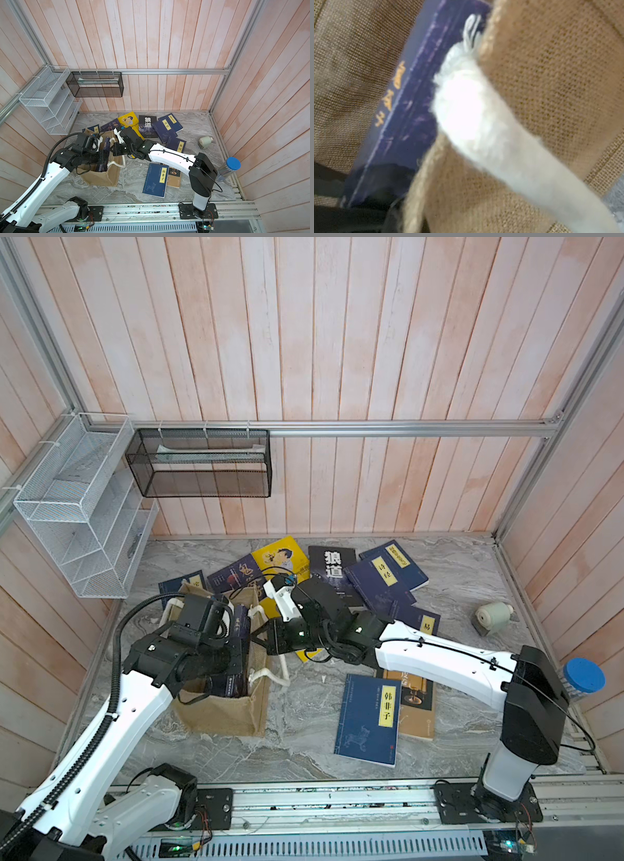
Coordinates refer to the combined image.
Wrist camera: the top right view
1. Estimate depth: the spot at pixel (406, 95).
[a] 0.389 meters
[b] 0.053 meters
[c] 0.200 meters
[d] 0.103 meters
[d] 0.103 meters
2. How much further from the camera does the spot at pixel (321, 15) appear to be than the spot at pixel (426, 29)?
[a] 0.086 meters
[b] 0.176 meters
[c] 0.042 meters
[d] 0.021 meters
[a] 0.086 meters
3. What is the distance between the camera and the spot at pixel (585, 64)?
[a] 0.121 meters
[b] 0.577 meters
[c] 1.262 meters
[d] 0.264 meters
[a] 0.121 meters
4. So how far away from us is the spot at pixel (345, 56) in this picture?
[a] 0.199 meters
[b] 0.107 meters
[a] 0.199 meters
